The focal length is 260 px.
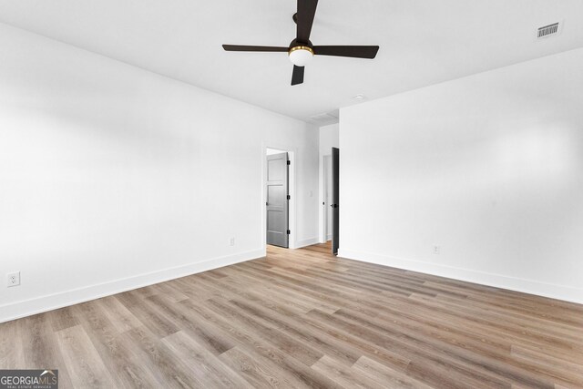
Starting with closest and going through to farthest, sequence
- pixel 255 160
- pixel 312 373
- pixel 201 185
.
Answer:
pixel 312 373 < pixel 201 185 < pixel 255 160

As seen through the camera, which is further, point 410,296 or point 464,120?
point 464,120

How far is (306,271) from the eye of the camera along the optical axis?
13.4 feet

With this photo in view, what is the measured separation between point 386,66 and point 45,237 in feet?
14.1

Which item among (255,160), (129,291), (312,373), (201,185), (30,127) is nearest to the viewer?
(312,373)

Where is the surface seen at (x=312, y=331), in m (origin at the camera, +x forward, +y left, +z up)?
(2.31, -0.19, -1.20)

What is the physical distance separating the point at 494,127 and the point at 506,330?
8.12ft

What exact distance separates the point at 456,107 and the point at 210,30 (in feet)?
11.0

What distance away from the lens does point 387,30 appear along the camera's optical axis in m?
2.58

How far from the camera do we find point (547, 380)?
172 centimetres

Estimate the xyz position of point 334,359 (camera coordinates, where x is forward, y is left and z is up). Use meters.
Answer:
(1.92, -0.32, -1.21)

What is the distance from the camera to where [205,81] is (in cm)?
379

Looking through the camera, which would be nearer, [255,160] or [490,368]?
[490,368]

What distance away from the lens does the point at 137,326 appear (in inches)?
94.2

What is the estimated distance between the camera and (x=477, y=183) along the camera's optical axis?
3551 mm

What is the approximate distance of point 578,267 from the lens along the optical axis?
294cm

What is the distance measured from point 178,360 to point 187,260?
2.10m

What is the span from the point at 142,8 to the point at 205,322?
2.88m

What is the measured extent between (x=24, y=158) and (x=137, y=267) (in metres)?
1.64

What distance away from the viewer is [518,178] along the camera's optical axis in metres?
3.27

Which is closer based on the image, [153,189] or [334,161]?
[153,189]

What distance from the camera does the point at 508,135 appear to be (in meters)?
3.34

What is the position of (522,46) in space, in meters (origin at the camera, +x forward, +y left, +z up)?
(2.87, -2.53, 1.62)
